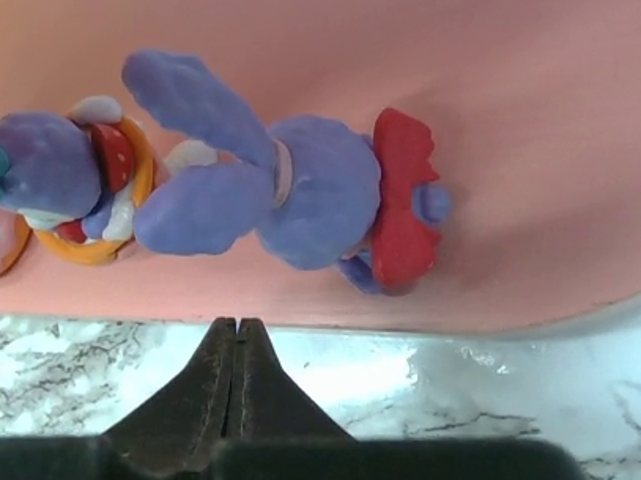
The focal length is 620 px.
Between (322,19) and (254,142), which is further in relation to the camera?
(322,19)

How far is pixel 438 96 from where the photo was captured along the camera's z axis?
0.18 metres

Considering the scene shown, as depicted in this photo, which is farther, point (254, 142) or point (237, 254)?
point (237, 254)

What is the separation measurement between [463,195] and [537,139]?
0.90 inches

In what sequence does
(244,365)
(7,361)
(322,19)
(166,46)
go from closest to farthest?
(244,365) < (322,19) < (166,46) < (7,361)

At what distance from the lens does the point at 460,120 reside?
0.17 m

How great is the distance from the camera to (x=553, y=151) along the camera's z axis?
0.16 meters

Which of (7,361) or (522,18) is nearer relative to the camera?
(522,18)

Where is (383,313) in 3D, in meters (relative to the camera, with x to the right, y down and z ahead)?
(0.017, 0.020, 0.172)

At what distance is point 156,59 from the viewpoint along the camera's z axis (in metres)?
0.10

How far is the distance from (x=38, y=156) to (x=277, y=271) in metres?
0.08

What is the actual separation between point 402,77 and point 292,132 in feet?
0.21

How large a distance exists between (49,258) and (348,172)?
0.523ft

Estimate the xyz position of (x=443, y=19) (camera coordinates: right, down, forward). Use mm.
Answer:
(35, -63, 180)

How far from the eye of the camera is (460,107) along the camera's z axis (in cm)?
17.3

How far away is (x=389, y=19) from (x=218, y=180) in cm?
10.6

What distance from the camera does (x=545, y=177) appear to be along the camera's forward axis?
0.521ft

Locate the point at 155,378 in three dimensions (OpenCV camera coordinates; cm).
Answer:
(-6.7, 5.6, 24.3)

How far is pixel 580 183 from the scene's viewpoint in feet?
0.51

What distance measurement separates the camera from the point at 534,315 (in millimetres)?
154

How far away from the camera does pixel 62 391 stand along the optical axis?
10.51 inches

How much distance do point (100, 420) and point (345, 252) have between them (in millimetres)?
163

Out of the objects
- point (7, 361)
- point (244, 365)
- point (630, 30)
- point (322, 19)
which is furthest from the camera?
point (7, 361)
